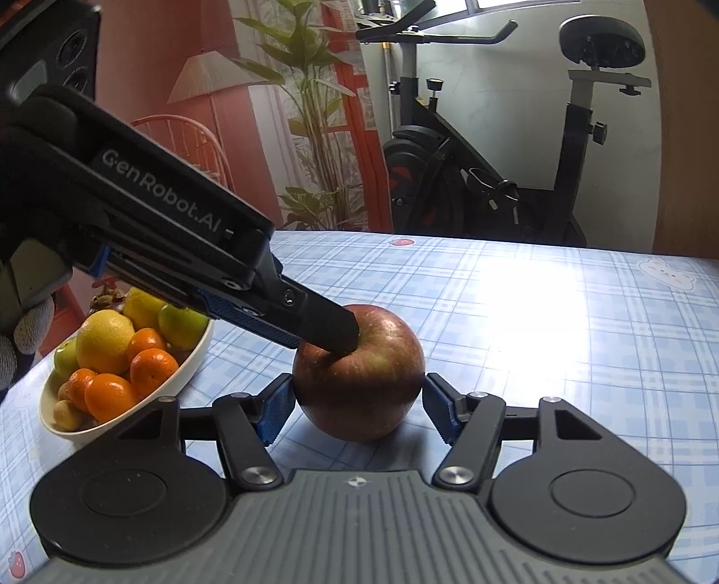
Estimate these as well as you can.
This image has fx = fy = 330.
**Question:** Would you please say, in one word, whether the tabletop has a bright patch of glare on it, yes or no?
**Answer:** Yes

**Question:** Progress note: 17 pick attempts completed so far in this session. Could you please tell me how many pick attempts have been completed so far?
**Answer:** So far, 17 pick attempts have been completed.

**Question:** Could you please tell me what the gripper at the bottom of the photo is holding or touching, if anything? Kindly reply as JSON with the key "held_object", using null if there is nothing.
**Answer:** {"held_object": "apple"}

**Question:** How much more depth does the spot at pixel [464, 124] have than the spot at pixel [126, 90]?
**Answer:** 55.3 centimetres

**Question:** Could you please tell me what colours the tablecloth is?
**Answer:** Light blue and white

